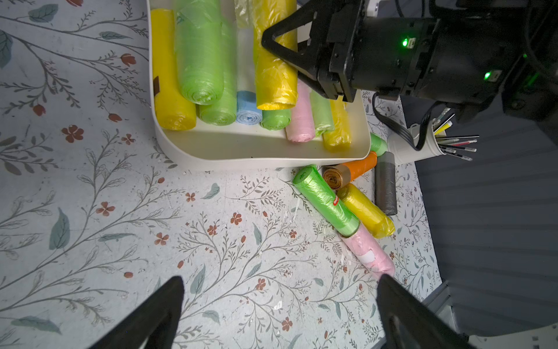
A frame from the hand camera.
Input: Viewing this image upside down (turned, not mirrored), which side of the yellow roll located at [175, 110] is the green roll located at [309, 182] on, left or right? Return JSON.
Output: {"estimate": "left"}
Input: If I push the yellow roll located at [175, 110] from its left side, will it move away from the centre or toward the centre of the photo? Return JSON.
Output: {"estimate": "toward the centre"}
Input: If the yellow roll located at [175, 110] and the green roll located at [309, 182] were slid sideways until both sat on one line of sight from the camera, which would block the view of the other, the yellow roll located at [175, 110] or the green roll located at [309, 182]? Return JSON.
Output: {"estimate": "the yellow roll"}
